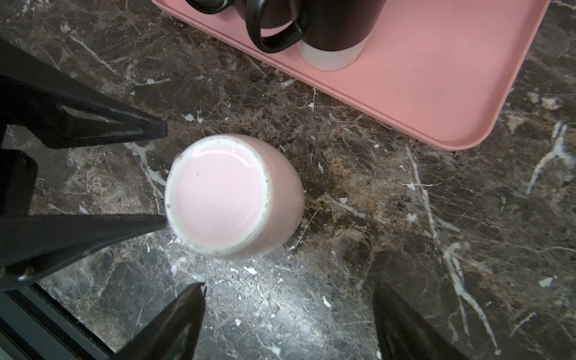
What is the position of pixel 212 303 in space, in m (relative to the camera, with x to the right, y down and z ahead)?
(-0.070, 0.110, 0.188)

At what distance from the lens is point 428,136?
7.33 inches

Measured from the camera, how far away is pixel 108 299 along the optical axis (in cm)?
19.8

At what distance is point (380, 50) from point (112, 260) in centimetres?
33.3

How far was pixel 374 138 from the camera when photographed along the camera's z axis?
0.193 metres

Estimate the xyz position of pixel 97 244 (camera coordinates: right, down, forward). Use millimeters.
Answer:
(-104, 34, 110)

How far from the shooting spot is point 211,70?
0.717 feet

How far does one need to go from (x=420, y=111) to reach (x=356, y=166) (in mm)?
76

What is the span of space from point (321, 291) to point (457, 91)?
21.4 cm

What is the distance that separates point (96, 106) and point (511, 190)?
314mm

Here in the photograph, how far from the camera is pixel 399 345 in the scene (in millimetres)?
72

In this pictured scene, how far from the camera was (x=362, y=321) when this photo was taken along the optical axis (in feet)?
0.573

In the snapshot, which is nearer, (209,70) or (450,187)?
(450,187)

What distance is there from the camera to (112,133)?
13.7 cm

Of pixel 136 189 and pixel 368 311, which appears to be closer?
pixel 368 311

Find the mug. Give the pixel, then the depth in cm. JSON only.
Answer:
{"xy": [230, 196], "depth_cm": 9.4}

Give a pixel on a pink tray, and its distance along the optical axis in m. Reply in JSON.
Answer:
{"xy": [436, 77], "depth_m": 0.192}

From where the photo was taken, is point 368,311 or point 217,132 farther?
point 217,132

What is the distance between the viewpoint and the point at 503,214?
0.573 ft
